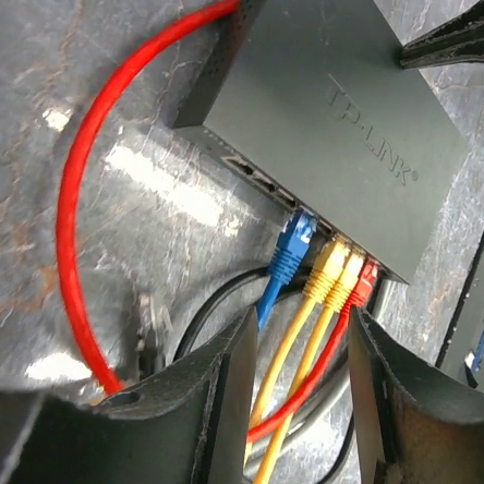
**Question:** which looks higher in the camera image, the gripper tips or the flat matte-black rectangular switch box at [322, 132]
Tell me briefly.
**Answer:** In the camera image, the flat matte-black rectangular switch box at [322, 132] appears higher than the gripper tips.

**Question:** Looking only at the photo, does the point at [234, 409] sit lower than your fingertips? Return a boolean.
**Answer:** True.

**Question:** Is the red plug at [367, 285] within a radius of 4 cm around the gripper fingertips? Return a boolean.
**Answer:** false

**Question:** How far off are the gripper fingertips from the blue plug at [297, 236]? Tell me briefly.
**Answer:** 5.9 cm in a straight line.

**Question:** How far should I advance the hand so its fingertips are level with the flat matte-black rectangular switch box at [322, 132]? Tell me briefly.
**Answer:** Around 8.4 cm to go.

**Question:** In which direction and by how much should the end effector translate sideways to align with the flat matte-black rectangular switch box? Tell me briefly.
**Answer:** Probably 0.9 cm right.

